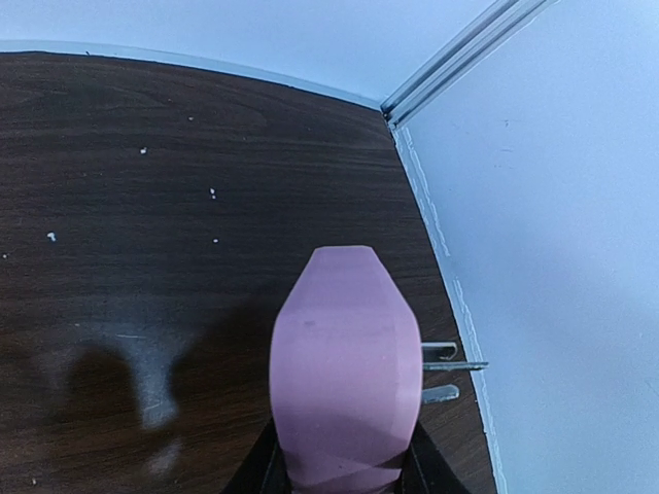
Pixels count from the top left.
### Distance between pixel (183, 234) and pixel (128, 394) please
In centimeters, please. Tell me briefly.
approx 10.5 cm

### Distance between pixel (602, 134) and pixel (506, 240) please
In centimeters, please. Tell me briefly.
approx 14.9 cm

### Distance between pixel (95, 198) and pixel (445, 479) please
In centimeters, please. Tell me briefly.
approx 22.5 cm

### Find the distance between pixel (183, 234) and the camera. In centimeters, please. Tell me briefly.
It's 20.9 cm away.

